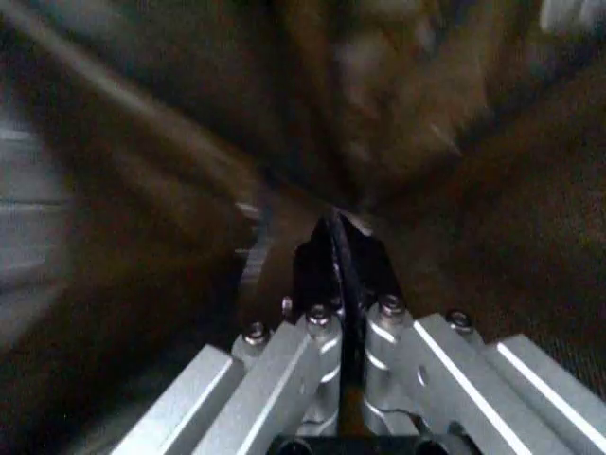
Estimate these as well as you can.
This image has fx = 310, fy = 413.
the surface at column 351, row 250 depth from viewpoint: 4in
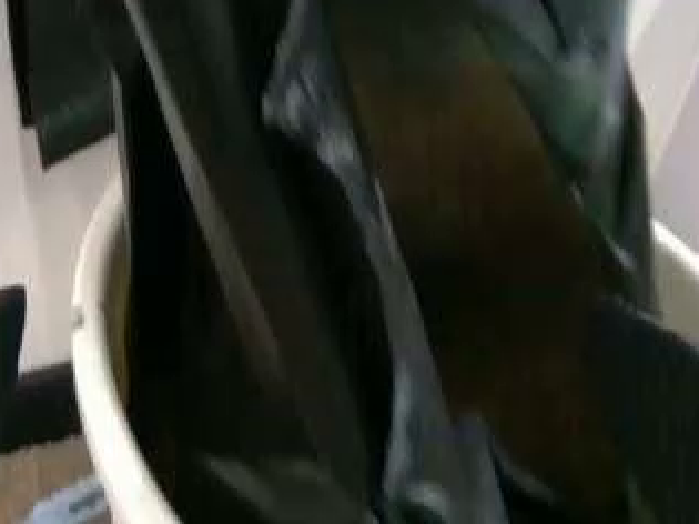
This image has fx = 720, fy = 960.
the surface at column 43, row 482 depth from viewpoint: 19in
